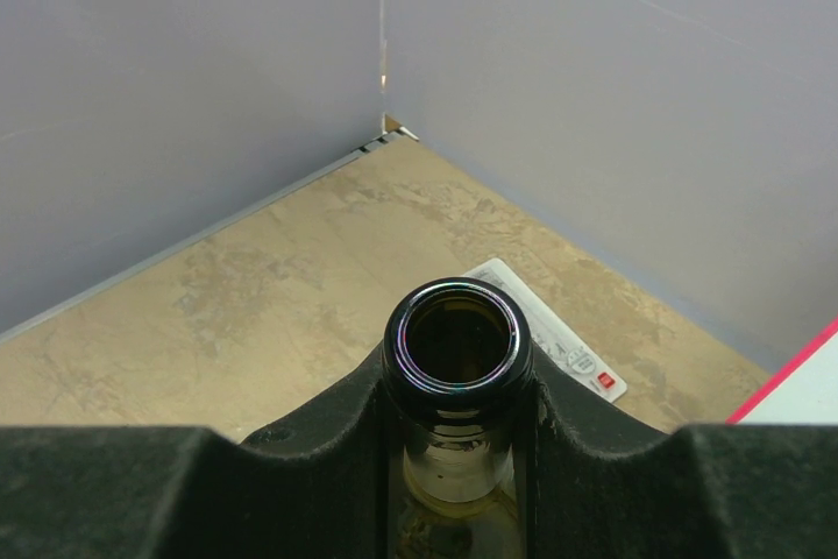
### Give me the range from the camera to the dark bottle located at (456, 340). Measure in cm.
12.0 cm

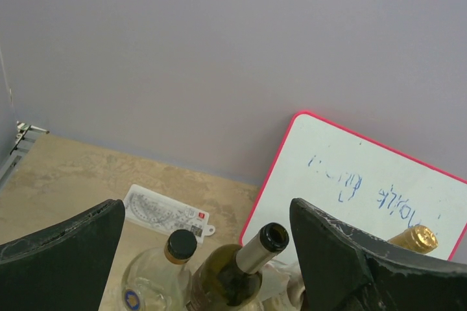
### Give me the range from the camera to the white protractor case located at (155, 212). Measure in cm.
55.8 cm

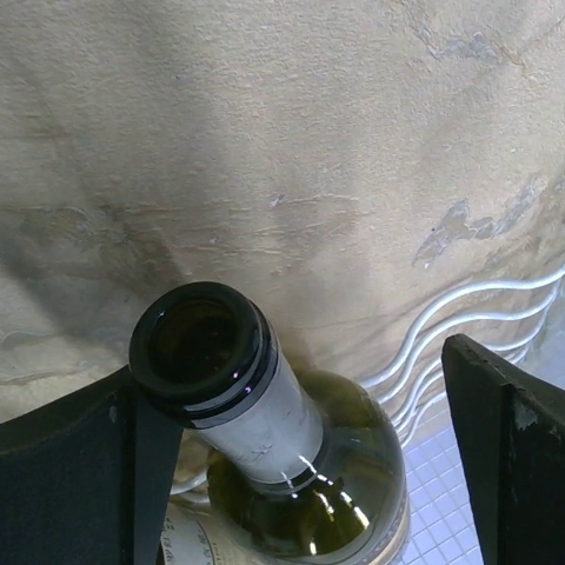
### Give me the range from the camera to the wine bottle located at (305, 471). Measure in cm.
15.9 cm

